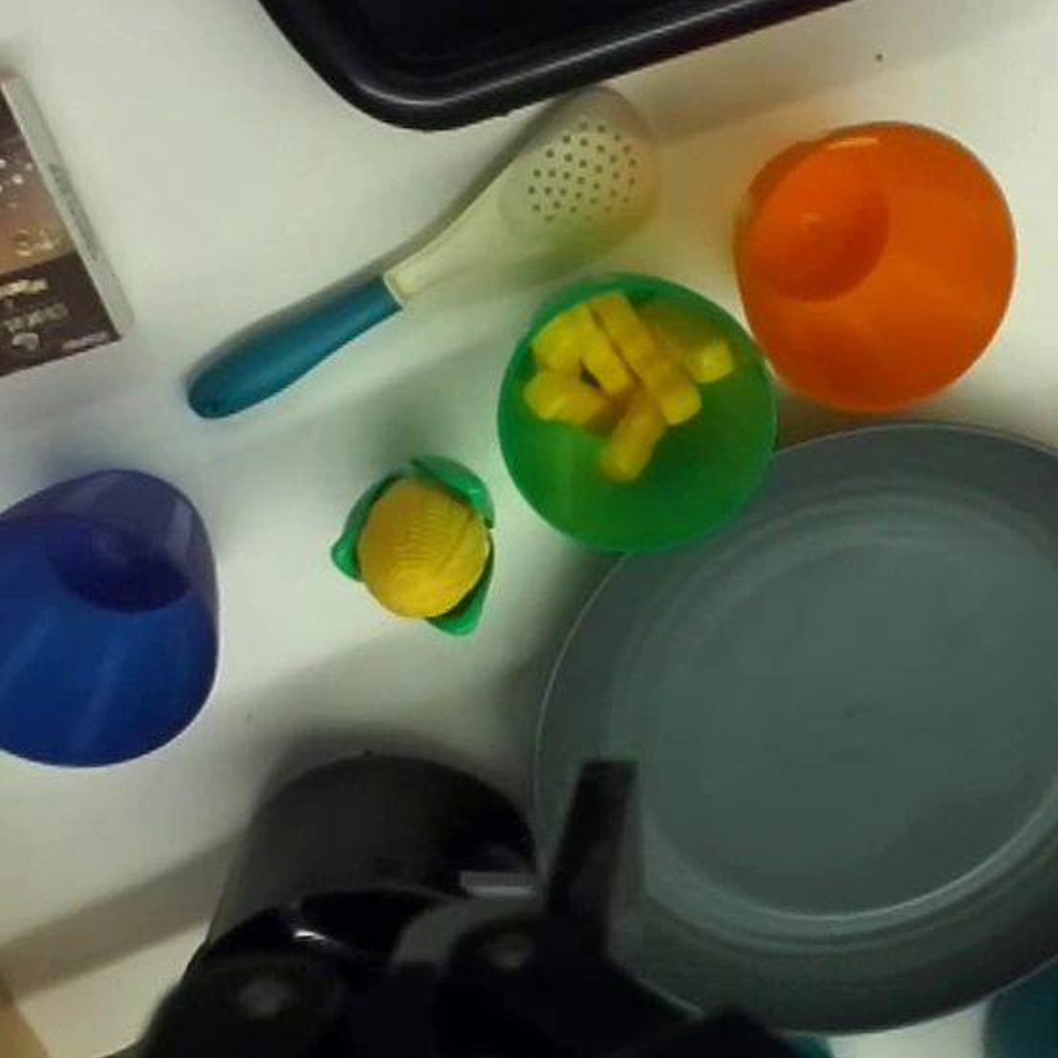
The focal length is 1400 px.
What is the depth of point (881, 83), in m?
0.439
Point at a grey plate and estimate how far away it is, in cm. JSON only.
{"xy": [881, 683], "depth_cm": 52.6}
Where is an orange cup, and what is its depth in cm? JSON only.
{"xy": [926, 301], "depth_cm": 43.0}
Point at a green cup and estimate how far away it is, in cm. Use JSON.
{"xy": [639, 483], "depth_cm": 42.9}
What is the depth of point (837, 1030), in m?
0.554
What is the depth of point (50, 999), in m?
0.522
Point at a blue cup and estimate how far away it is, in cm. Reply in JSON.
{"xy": [66, 645], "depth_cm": 43.9}
